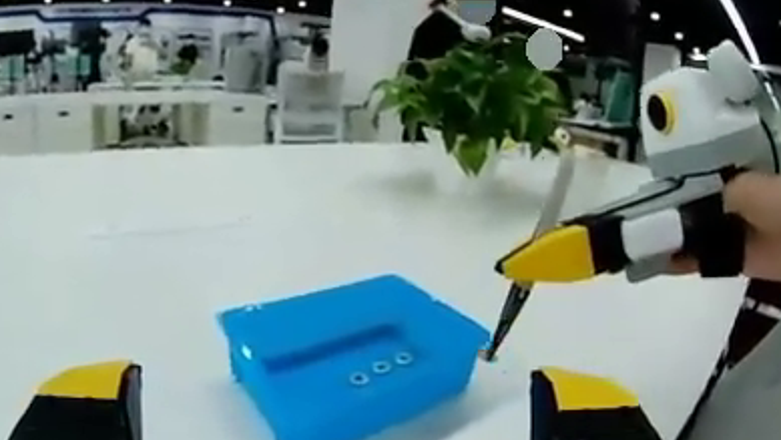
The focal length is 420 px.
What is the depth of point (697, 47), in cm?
358.5
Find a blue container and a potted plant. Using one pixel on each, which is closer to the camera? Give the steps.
Blue container: pixel (342, 364), depth ≈ 31.7 cm
Potted plant: pixel (480, 95), depth ≈ 71.2 cm
Comparison: 31.7 < 71.2
Closer to the camera: blue container
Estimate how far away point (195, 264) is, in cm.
47.4
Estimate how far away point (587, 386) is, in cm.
8.6
